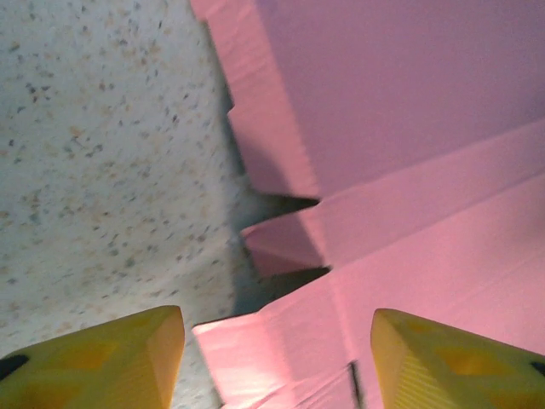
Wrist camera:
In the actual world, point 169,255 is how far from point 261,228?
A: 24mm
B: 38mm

B: 38mm

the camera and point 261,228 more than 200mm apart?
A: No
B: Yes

A: No

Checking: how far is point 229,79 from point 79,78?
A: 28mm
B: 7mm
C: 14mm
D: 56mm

D: 56mm

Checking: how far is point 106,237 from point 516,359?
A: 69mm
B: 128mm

B: 128mm

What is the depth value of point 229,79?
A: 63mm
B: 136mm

B: 136mm

